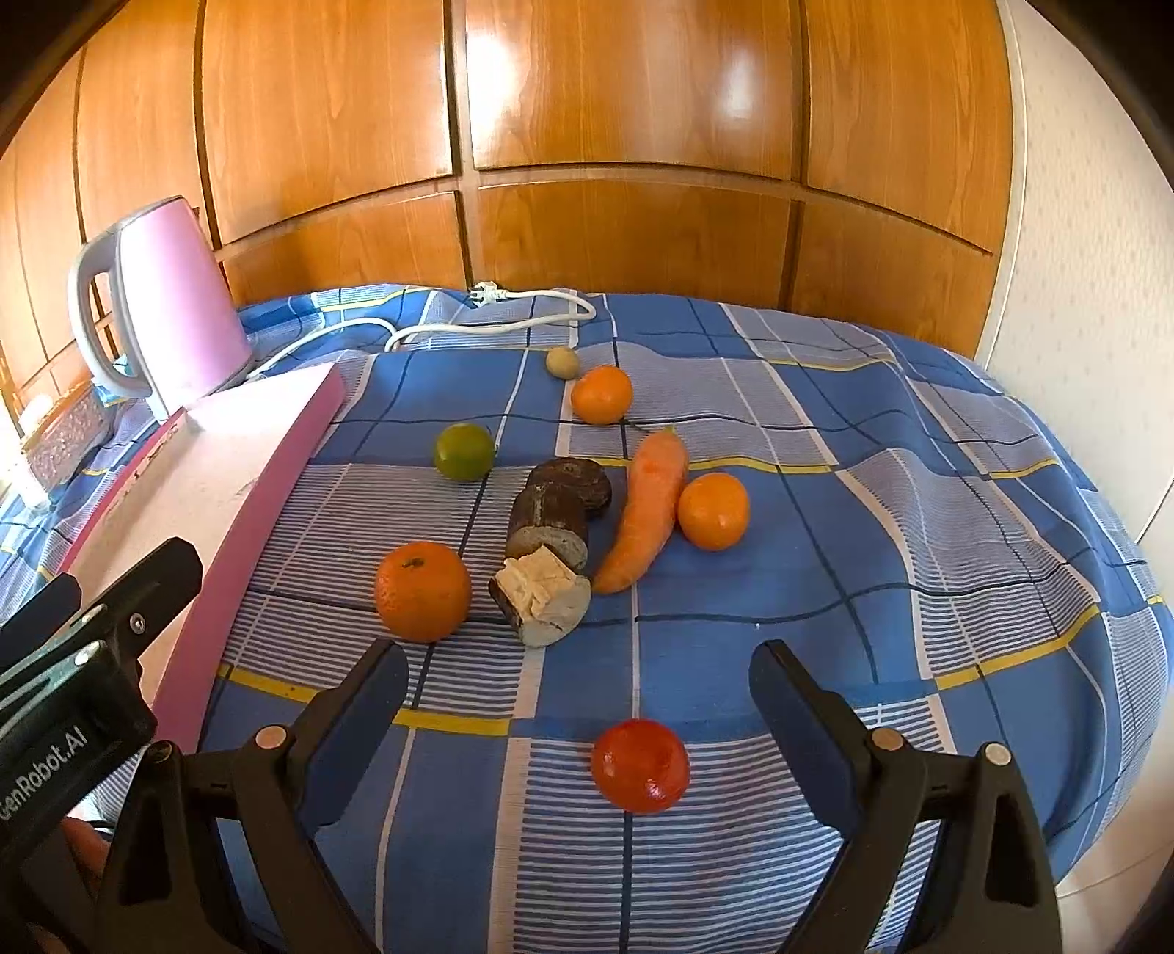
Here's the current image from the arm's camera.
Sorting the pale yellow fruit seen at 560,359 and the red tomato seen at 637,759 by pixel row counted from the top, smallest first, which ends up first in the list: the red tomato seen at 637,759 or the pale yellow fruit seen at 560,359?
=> the pale yellow fruit
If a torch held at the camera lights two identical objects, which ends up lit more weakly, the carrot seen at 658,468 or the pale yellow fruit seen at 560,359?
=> the pale yellow fruit
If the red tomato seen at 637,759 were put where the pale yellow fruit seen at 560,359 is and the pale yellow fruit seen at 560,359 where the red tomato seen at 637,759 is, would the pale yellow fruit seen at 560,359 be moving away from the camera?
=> no
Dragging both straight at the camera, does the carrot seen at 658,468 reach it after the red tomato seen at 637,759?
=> yes
